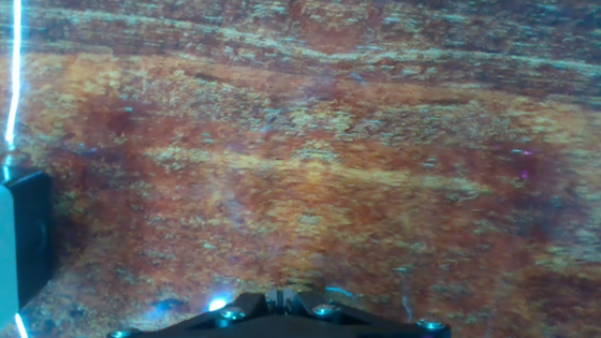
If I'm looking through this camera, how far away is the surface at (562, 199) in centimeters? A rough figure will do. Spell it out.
twenty-seven centimetres

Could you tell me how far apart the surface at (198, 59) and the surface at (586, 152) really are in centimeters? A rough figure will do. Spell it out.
twenty-one centimetres

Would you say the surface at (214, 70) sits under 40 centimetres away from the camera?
yes

